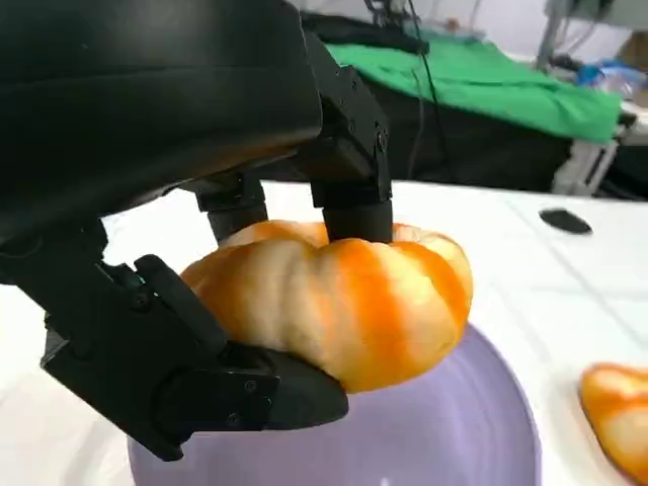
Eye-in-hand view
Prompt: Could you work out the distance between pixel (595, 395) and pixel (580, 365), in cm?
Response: 5.3 cm

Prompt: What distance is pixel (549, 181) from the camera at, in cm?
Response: 69.0 cm

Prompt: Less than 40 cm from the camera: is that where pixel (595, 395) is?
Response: yes

